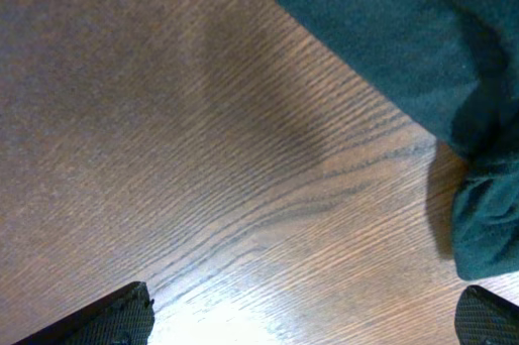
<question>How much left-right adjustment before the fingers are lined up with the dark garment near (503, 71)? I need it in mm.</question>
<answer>right: 70</answer>
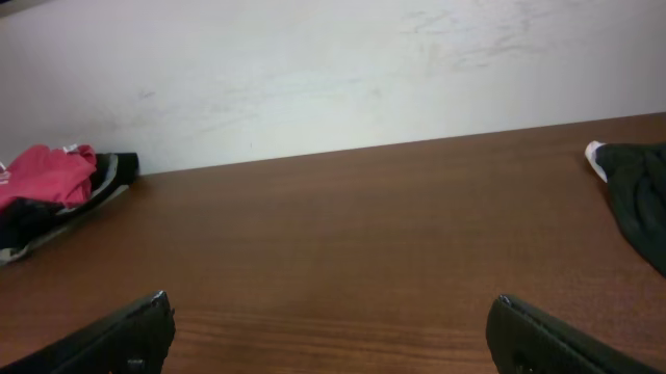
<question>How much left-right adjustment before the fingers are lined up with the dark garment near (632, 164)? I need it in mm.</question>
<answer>right: 336</answer>
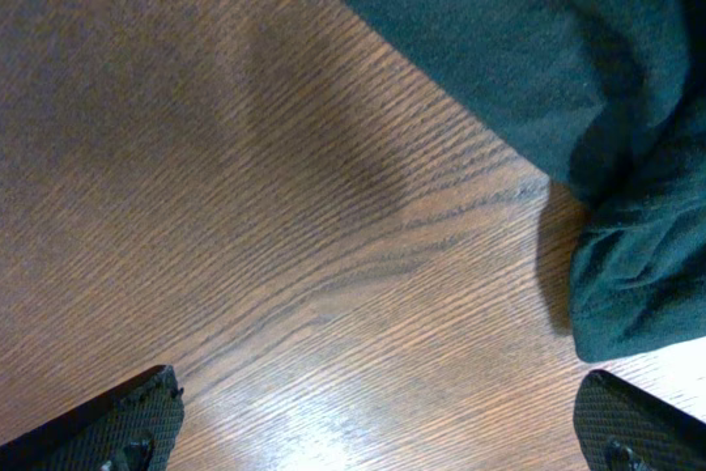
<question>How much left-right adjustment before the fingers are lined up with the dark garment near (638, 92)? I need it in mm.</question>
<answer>right: 70</answer>
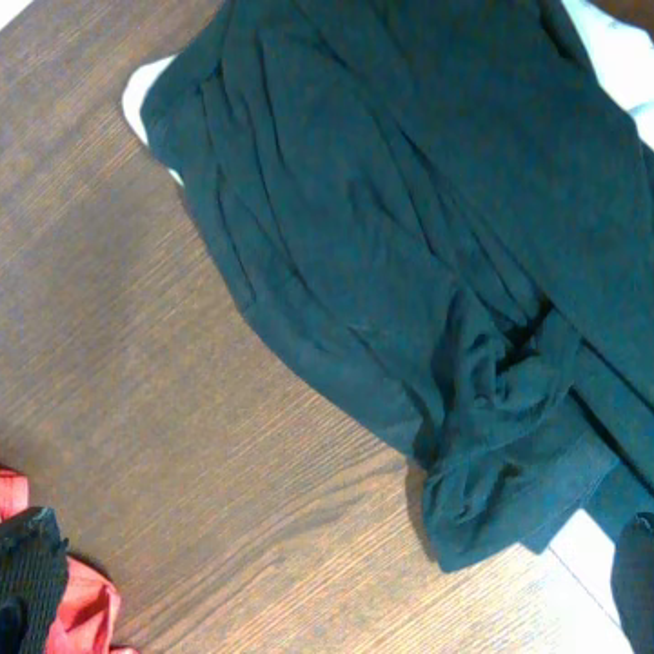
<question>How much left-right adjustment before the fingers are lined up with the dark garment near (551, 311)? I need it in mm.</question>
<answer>right: 122</answer>
